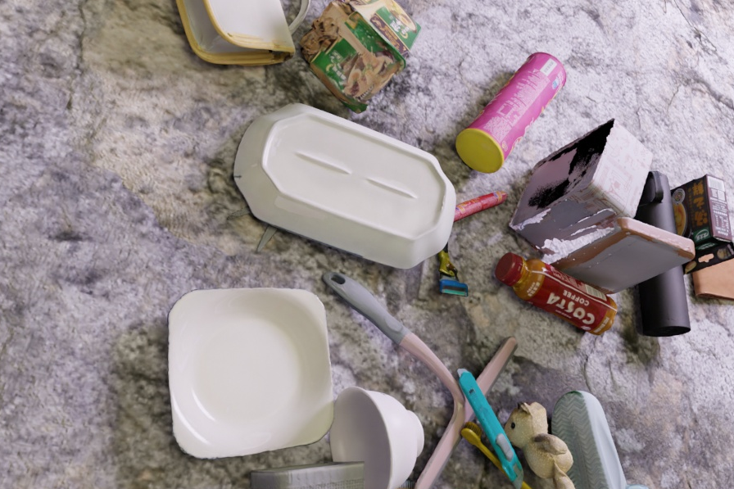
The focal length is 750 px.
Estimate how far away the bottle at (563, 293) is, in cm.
99.8
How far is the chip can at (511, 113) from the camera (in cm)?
105.8
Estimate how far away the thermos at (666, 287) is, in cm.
111.9
